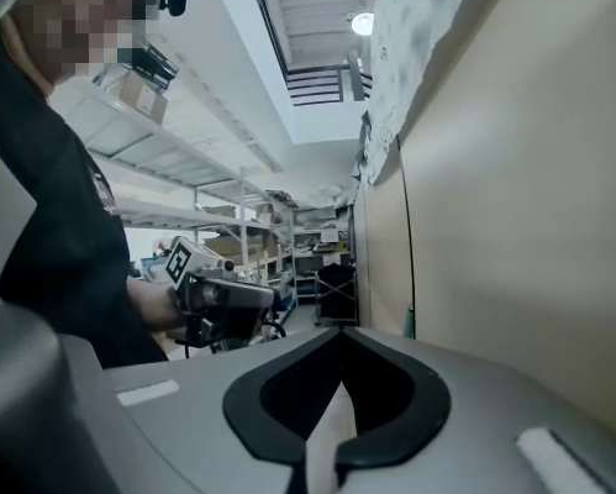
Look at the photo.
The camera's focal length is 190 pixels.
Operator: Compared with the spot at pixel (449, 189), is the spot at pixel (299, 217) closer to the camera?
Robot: no
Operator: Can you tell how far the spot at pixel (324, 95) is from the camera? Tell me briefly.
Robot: Maybe 2.19 metres.
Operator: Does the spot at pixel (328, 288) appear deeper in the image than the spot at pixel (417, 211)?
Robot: yes
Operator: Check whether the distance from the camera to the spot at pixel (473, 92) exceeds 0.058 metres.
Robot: yes
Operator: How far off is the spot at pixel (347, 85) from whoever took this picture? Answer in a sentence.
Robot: I'd estimate 2.15 metres.
